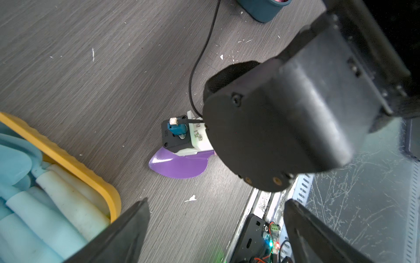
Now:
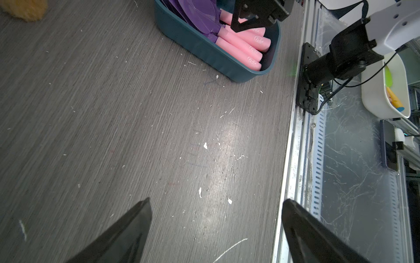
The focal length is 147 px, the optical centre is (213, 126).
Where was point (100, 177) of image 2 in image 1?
[142, 46]
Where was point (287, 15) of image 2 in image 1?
moved
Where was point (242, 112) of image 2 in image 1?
[257, 45]
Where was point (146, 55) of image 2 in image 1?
out of view
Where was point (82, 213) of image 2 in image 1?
[127, 62]
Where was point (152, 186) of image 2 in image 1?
[175, 66]
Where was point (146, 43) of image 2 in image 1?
out of view
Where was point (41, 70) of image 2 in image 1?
out of view
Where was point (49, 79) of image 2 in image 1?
out of view
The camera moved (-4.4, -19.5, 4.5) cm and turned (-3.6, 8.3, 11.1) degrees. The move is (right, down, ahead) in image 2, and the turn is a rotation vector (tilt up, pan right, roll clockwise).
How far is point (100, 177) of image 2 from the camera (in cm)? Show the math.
Match in image 1: (142, 46)
Lens distortion: small, but non-square pixels can throw off triangulation
Depth: about 20.4 cm
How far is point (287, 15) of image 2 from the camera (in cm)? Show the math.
Match in image 1: it moved, so can't triangulate
Depth: about 19.1 cm
